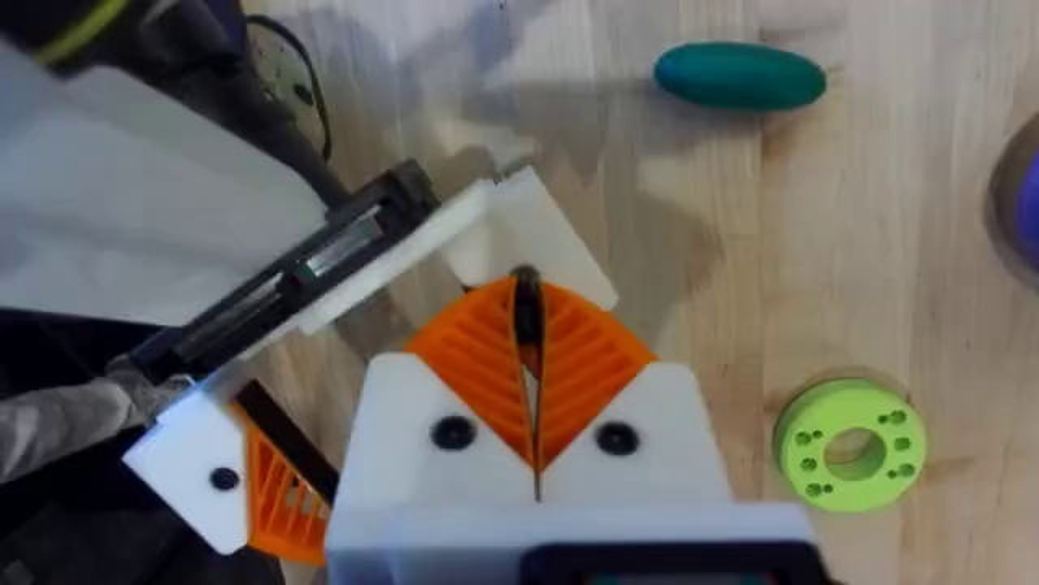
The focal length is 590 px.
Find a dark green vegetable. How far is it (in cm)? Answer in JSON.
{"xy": [734, 75], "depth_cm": 30.8}
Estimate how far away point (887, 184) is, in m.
0.347
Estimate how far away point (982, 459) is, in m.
0.391
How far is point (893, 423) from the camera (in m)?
0.369
